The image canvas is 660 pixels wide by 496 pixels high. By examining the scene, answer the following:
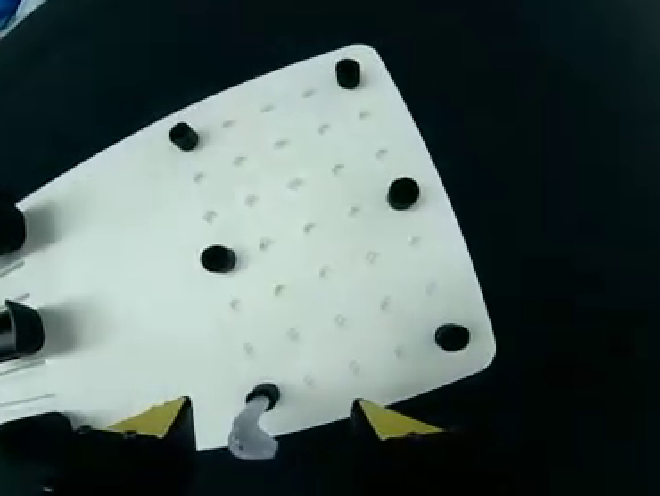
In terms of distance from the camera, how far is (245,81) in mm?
176

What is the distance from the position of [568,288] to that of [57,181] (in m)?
0.27

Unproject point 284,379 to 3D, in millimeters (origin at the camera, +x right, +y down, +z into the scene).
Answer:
(-18, 55, 151)

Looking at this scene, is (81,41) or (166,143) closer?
(166,143)

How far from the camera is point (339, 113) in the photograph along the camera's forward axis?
162 millimetres

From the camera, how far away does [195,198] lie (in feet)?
0.53

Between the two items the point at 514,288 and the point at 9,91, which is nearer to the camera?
the point at 514,288

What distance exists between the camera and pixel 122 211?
0.16m

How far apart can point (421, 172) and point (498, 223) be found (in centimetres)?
4.3

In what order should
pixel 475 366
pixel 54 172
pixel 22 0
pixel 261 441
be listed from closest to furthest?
pixel 261 441, pixel 475 366, pixel 54 172, pixel 22 0

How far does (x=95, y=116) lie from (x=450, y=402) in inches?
9.51

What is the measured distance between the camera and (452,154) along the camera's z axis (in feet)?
0.54

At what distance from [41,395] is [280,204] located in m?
0.17

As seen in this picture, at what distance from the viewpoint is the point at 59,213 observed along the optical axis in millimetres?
165

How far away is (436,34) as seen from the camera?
0.17 m

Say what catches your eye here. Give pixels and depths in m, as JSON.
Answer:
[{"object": "black pegs", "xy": [268, 393], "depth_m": 0.142}, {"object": "single earbud", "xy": [250, 432], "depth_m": 0.120}]

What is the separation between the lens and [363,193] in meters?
0.16

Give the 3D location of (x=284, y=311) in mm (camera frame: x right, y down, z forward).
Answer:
(-19, 26, 154)
